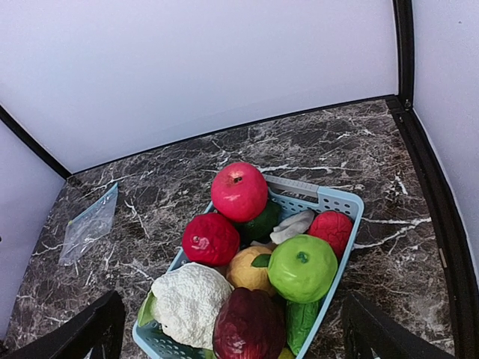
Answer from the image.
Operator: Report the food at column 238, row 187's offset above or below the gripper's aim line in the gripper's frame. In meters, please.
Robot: It's 0.06 m down in the gripper's frame.
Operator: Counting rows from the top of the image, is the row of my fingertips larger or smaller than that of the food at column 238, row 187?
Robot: The row number is larger for the fingertips.
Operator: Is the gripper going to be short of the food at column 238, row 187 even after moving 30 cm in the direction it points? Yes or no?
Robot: No
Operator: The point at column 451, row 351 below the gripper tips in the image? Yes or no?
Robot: Yes.
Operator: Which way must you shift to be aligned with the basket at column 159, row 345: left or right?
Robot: Left, no doubt.
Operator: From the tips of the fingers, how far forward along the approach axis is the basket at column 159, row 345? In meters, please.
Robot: About 0.10 m, forward only.
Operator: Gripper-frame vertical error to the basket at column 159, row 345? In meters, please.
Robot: Move 0.24 m down.
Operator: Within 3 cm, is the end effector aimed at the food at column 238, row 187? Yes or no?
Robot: No
